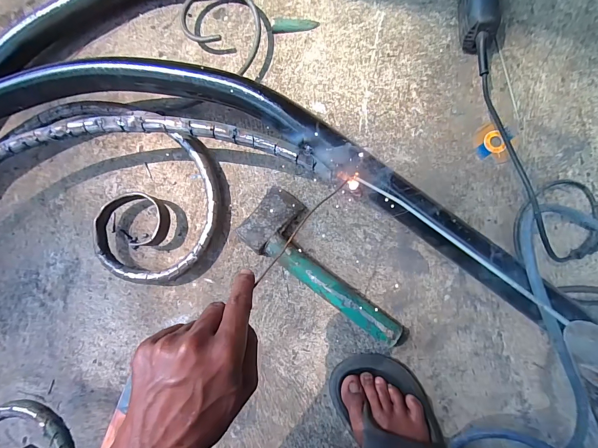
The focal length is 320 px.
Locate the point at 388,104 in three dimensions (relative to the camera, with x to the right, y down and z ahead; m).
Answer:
(0.134, -0.179, 0.478)

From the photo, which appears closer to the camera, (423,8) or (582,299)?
(582,299)

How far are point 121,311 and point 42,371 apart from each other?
15.7 cm

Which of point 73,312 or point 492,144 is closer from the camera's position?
point 492,144

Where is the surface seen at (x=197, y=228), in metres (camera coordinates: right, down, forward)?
(-0.156, 0.007, 0.492)

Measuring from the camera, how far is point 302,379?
1.484 feet

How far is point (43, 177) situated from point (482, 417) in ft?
2.483

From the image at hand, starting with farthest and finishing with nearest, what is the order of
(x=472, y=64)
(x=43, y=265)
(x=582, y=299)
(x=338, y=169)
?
(x=43, y=265) → (x=472, y=64) → (x=582, y=299) → (x=338, y=169)

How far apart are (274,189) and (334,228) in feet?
0.341

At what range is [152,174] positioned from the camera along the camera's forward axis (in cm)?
50.8

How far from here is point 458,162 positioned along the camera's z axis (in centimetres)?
45.8

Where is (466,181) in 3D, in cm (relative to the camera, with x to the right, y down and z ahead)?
(23.9, -6.0, 45.5)

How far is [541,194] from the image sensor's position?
0.441 m

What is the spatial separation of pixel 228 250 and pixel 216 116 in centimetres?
21.2

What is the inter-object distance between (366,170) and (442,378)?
30.3 centimetres

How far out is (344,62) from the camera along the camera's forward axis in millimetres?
492

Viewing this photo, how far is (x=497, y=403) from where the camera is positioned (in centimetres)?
42.6

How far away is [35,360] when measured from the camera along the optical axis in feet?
1.642

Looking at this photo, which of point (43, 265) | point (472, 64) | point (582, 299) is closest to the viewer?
point (582, 299)

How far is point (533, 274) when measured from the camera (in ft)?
1.101

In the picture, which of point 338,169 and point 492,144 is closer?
point 338,169

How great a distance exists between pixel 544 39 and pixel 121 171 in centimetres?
67.0

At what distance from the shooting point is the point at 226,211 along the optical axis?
489 mm
